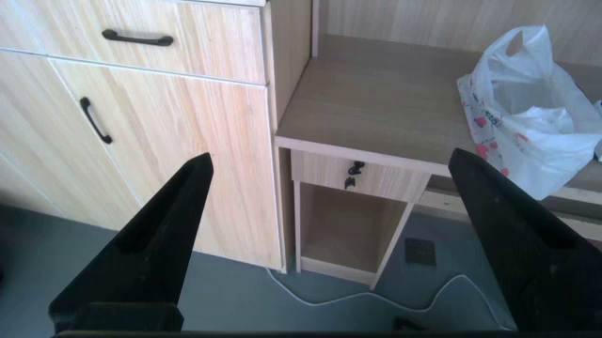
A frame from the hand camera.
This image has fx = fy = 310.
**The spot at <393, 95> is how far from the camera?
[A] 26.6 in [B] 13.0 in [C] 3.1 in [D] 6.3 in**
A

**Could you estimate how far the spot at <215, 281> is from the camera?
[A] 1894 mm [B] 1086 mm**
B

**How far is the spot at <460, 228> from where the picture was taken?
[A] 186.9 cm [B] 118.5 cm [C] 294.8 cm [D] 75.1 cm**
B

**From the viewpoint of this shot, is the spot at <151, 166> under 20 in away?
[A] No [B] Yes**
A

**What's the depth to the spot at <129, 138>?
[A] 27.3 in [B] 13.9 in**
A

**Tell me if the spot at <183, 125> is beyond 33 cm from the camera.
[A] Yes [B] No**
A

